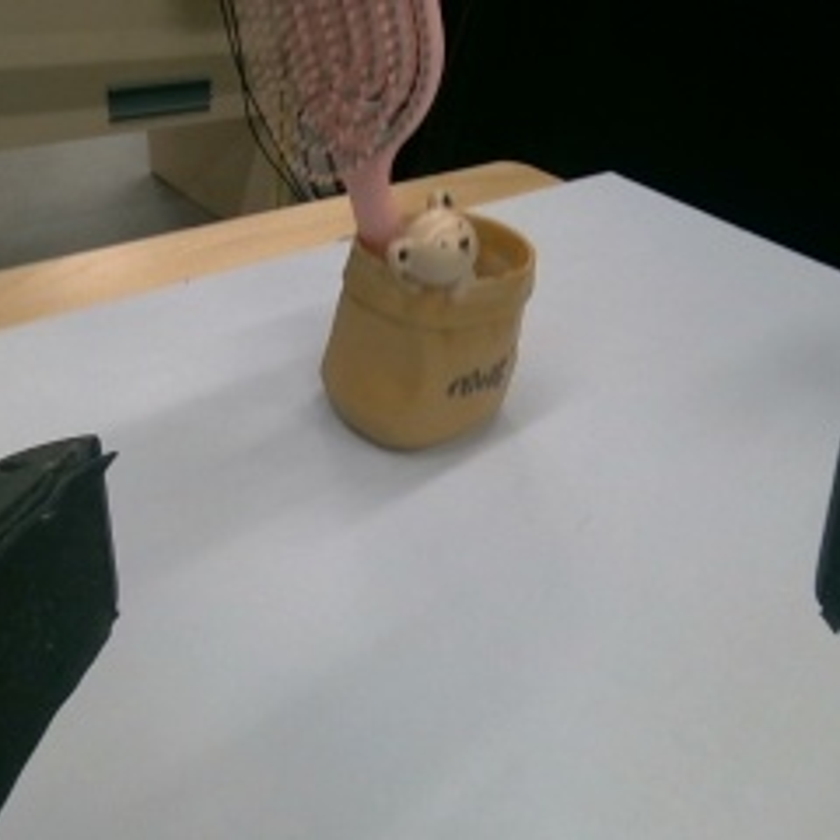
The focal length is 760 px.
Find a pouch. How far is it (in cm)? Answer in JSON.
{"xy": [425, 362], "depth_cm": 29.4}
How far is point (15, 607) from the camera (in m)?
0.071
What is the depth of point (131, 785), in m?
0.200
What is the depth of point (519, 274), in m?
0.298
